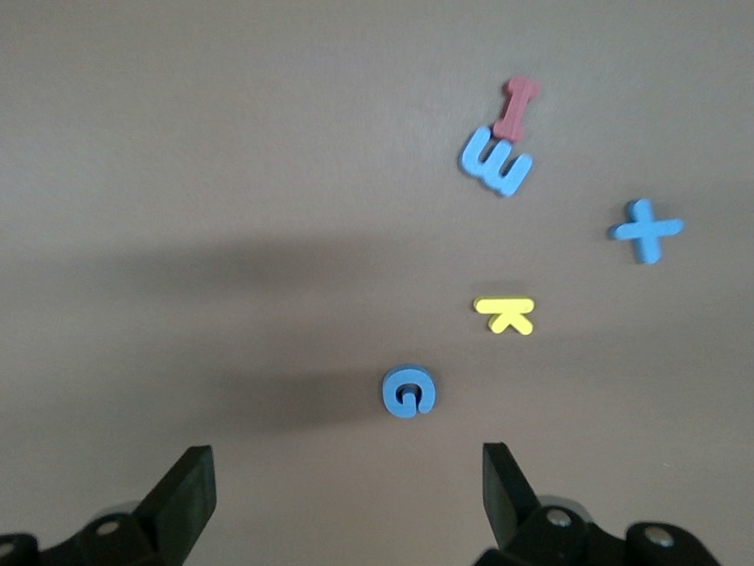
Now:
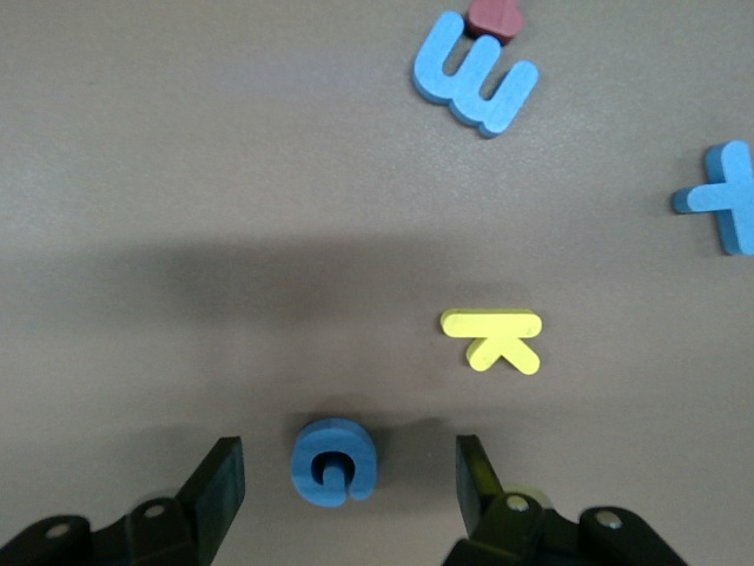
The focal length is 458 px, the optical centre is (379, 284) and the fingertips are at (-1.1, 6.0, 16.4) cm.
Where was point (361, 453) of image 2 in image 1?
[426, 383]
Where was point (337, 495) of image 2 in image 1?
[411, 411]
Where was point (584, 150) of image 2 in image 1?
[557, 203]
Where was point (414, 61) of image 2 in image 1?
[461, 154]
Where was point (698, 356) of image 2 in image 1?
[624, 323]
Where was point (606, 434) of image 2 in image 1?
[572, 370]
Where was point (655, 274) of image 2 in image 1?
[598, 275]
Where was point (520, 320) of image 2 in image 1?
[521, 302]
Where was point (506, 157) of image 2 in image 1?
[511, 207]
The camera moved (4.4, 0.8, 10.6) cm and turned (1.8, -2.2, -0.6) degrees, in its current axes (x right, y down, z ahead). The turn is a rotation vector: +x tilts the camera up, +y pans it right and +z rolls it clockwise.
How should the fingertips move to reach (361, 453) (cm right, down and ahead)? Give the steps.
Match in image 1: (426, 383)
Lens distortion: small
Without the rotation = (426, 383) rotated by (-1.8, 2.2, 0.6) degrees = (443, 399)
Parallax in x = 443 - 361 = 82 px
Pixels from centre = 443 - 379 = 64 px
Depth = (focal length · move right - pixels from centre · move ahead) / parallax = (458 · 4.4 - 64 · 10.6) / 82 = (2015.2 - 678.4) / 82 = 1336.8 / 82 = 16.3 cm
Right of the camera = (x - centre x) · depth / focal length = (361 - 379) · 16.3 / 458 = -0.6 cm
Down from the camera = (y - centre y) · depth / focal length = (453 - 284) · 16.3 / 458 = 6.0 cm
Offset = (right, down, depth) - fingertips = (-0.6, 6.0, 16.3) - (-1.1, 6.0, 16.4) = (0.5, 0.0, -0.1) cm
Between the fingers? yes
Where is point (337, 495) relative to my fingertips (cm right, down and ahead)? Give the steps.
Match in image 1: (411, 411)
Lens distortion: small
Without the rotation = (411, 411) rotated by (-1.8, 2.2, 0.6) degrees = (428, 428)
Parallax in x = 428 - 337 = 91 px
Pixels from centre = 428 - 379 = 49 px
Depth = (focal length · move right - pixels from centre · move ahead) / parallax = (458 · 4.4 - 49 · 10.6) / 91 = (2015.2 - 519.4) / 91 = 1495.8 / 91 = 16.4 cm
Right of the camera = (x - centre x) · depth / focal length = (337 - 379) · 16.4 / 458 = -1.5 cm
Down from the camera = (y - centre y) · depth / focal length = (495 - 284) · 16.4 / 458 = 7.6 cm
Offset = (right, down, depth) - fingertips = (-1.5, 7.6, 16.4) - (-1.1, 6.0, 16.4) = (-0.4, 1.6, 0.0) cm
Between the fingers? maybe
